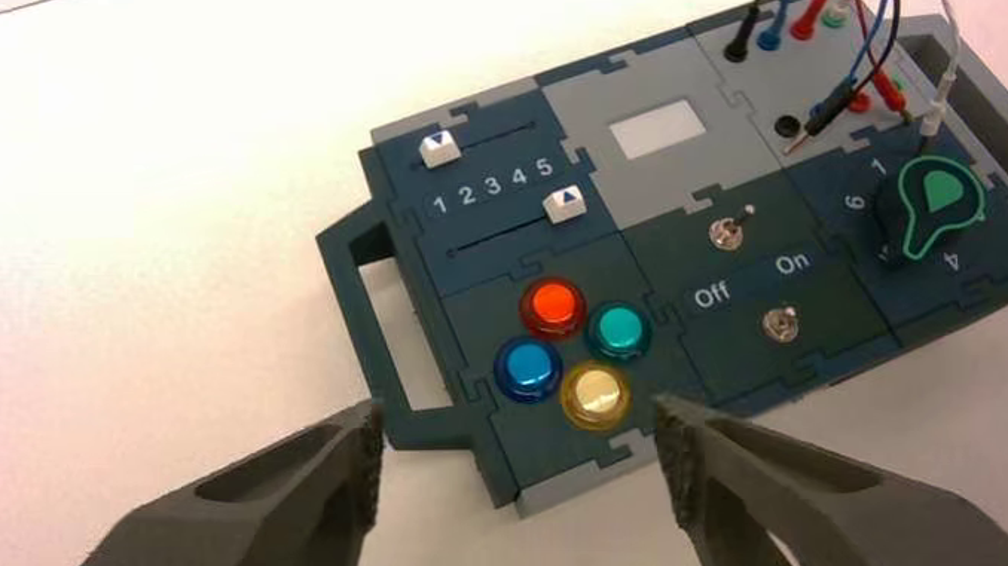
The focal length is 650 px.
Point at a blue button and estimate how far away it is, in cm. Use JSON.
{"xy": [531, 370], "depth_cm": 30.2}
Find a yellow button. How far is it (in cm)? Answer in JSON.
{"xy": [593, 392], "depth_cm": 29.7}
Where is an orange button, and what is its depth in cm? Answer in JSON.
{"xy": [550, 308], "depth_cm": 30.8}
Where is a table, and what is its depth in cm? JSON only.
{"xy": [118, 250], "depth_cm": 42.7}
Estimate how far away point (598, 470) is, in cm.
29.1
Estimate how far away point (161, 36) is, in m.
0.490
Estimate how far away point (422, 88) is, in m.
0.468
